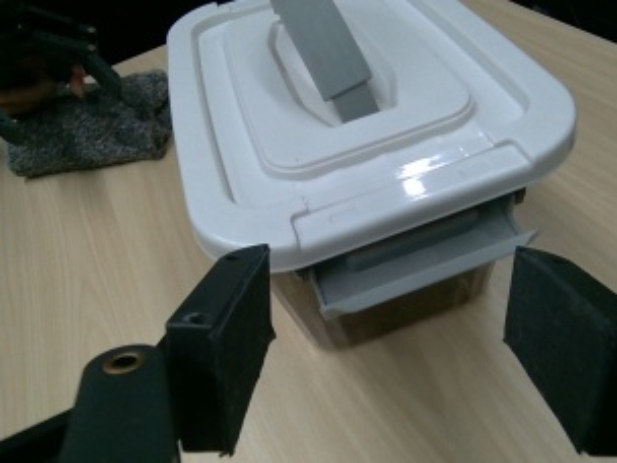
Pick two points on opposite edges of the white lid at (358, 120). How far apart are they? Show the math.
Actual size ≈ 17.5 cm
Edge pixels: (177, 147), (566, 91)
Apparent size = √((566 - 177)² + (147 - 91)²) = 393 px
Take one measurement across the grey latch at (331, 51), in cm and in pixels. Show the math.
Actual size ≈ 2.5 cm
Edge pixels: (307, 65), (355, 39)
Apparent size = √((355 - 307)² + (65 - 39)²) = 55 px
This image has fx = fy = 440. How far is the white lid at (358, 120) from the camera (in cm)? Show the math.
Depth = focal length · actual size / apparent size = 440 · 17.5 / 393 = 19.6 cm
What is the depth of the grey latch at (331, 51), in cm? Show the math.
Depth = focal length · actual size / apparent size = 440 · 2.5 / 55 = 20.0 cm
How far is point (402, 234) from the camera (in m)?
0.179
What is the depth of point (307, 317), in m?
0.236
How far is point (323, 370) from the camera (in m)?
0.267
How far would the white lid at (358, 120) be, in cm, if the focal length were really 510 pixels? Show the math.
Depth = focal length · actual size / apparent size = 510 · 17.5 / 393 = 22.7 cm
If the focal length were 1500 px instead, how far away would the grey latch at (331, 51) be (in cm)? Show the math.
Depth = focal length · actual size / apparent size = 1500 · 2.5 / 55 = 68.2 cm
